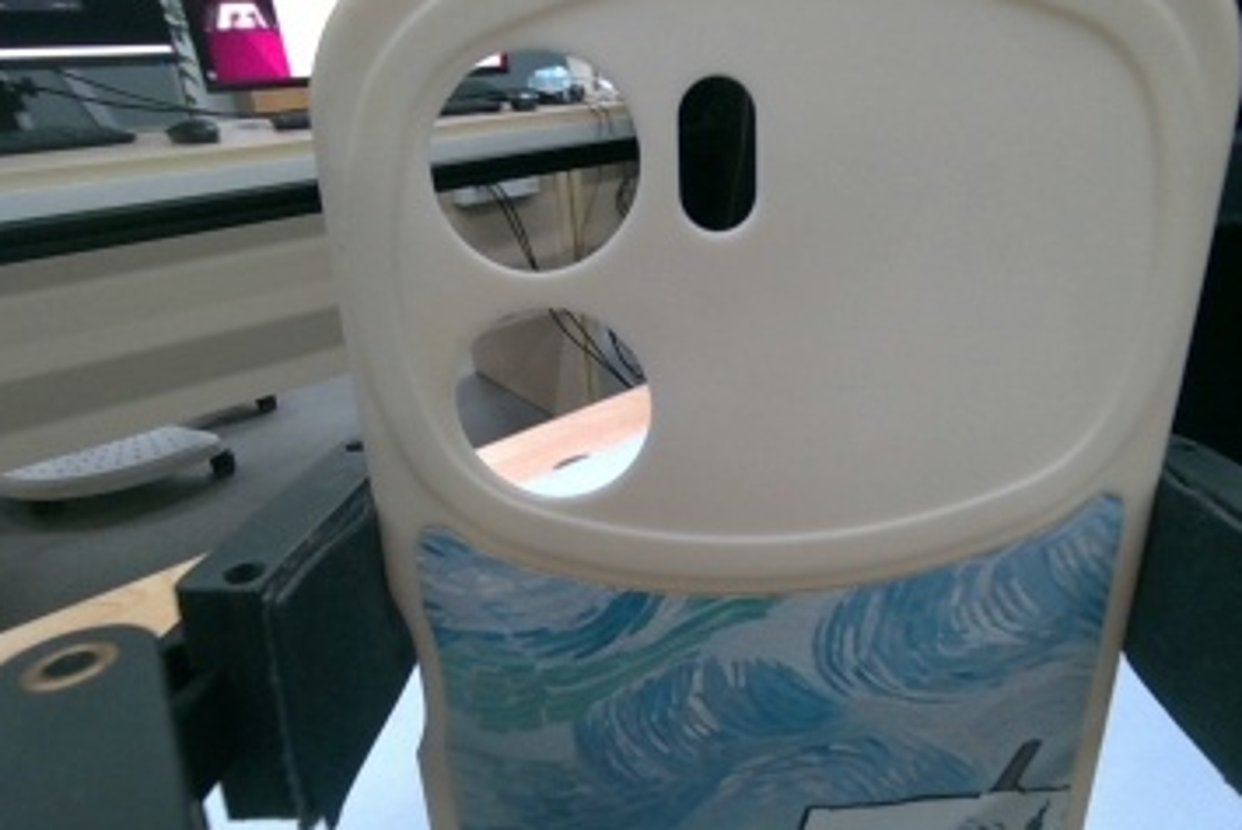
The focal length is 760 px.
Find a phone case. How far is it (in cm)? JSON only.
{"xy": [844, 323], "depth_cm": 6.5}
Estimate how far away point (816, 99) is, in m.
0.06
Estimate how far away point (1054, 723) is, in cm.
7.8
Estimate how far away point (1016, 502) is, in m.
0.07
